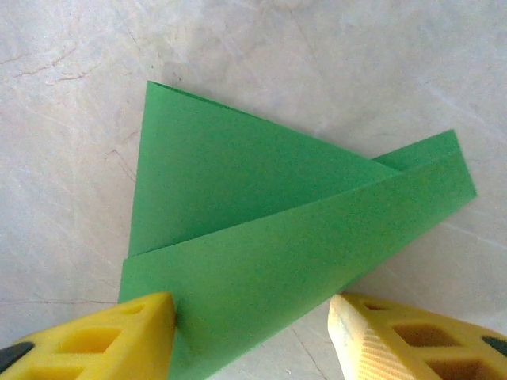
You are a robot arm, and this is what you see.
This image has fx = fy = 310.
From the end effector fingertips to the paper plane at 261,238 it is 0.025 m.
